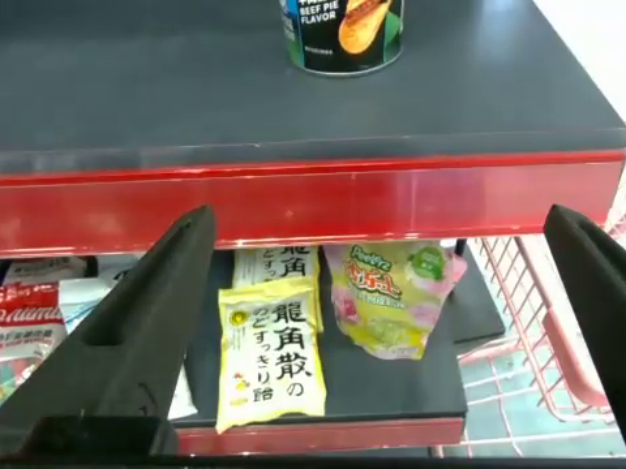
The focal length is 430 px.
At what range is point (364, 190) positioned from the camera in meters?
0.201

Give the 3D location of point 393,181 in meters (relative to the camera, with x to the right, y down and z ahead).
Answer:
(0.038, -0.025, 0.198)

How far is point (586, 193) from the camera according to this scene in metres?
0.198

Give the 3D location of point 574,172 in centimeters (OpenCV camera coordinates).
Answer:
(12.5, -3.0, 19.3)

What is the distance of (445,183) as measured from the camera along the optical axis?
198mm

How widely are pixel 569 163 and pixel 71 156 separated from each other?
9.04 inches

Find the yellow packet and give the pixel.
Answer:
(271, 352)

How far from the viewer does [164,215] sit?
20.7cm

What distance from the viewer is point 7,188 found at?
0.199 metres

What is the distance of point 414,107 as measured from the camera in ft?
0.688

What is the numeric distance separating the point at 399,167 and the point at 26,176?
0.169m

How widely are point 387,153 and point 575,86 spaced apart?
0.109 metres

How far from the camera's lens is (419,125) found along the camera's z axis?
0.200 metres

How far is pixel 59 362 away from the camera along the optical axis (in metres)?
0.075

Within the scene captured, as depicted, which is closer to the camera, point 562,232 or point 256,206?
point 562,232

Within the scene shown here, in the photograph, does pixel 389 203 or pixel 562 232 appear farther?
pixel 389 203

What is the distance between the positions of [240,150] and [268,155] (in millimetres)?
13
